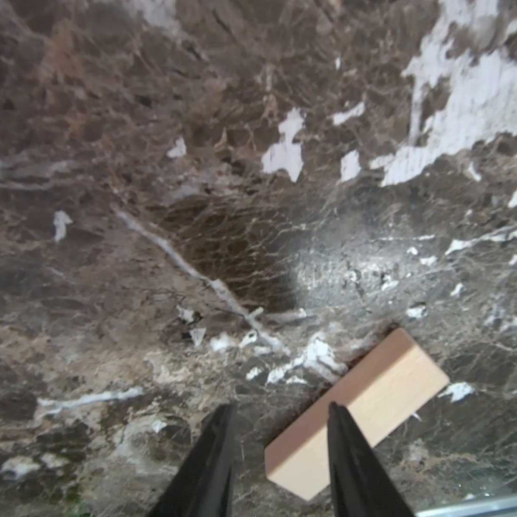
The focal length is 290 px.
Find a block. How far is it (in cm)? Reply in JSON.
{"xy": [396, 378], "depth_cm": 12.3}
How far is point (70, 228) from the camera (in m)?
0.100
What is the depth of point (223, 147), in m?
0.097
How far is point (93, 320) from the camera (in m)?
0.112
